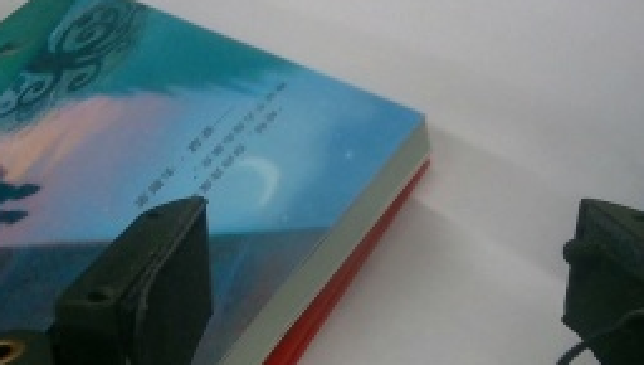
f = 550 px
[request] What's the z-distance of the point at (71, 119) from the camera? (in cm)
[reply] 22.7 cm.
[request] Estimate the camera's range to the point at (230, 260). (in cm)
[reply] 16.6 cm.
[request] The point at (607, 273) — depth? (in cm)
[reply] 8.5 cm.
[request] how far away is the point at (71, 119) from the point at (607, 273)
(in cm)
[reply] 20.9 cm.
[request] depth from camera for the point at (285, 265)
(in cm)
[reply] 15.9 cm.
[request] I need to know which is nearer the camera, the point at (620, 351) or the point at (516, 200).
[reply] The point at (620, 351).
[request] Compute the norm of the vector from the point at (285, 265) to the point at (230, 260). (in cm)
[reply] 1.9 cm.
